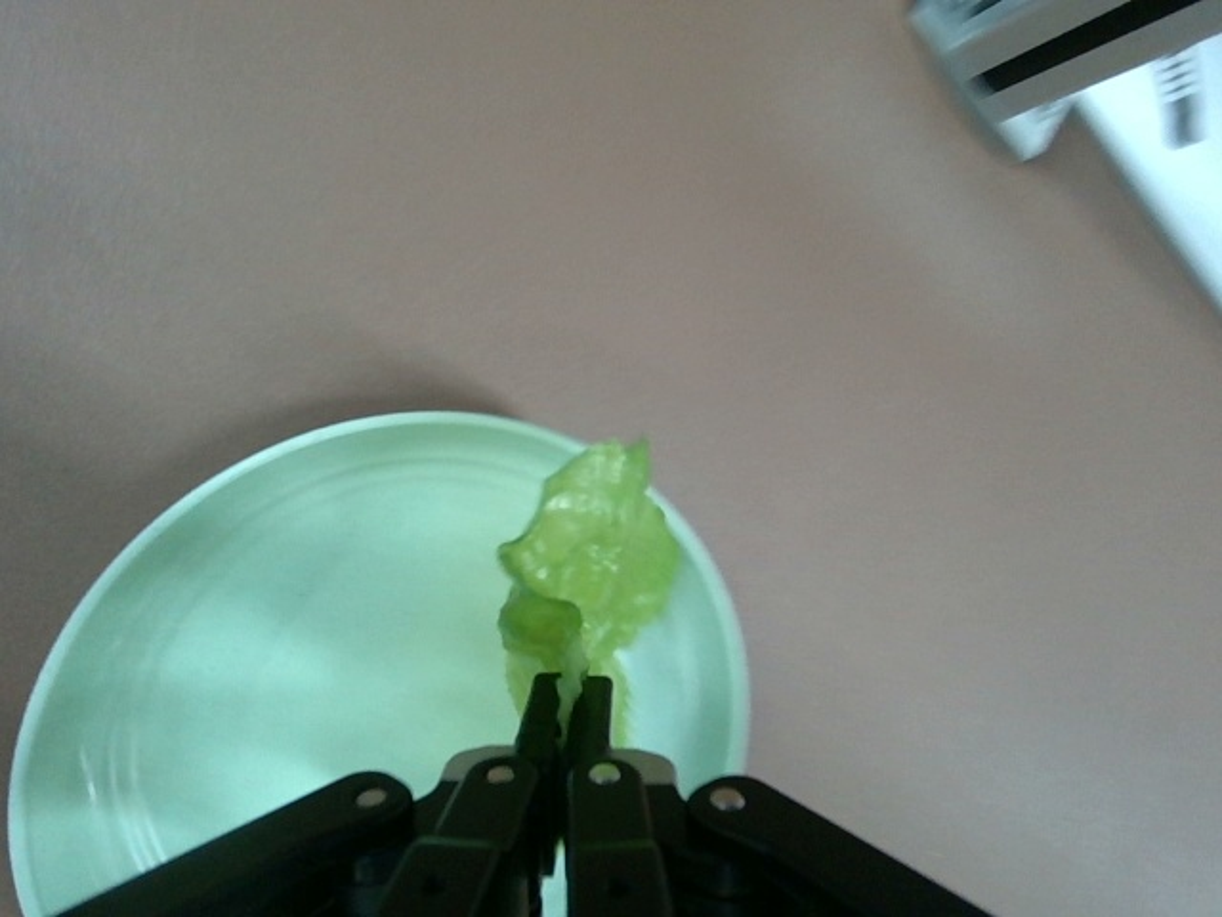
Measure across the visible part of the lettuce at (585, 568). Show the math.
Actual size ≈ 5.2 cm
Endpoints: (554, 672), (624, 443)
Apparent size = √((624 − 554)² + (672 − 443)²) = 239 px
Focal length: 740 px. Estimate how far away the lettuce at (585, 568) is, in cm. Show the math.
Depth = focal length × actual size / apparent size = 740 × 5.2 / 239 = 16.1 cm
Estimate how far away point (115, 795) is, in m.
0.185
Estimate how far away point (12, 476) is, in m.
0.185
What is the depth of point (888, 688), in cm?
29.6
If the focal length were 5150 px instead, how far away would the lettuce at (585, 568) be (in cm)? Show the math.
Depth = focal length × actual size / apparent size = 5150 × 5.2 / 239 = 112.1 cm
